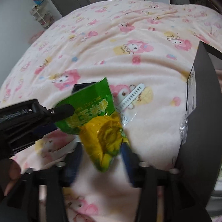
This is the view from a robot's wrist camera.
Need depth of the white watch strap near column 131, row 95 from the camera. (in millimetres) 194
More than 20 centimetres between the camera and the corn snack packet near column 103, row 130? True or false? false
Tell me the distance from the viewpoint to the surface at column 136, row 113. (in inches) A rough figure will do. 7
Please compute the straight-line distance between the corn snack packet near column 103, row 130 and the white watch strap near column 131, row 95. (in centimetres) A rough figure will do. 9
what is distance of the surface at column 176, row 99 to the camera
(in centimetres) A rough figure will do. 17
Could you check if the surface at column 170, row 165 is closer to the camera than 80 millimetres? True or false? false
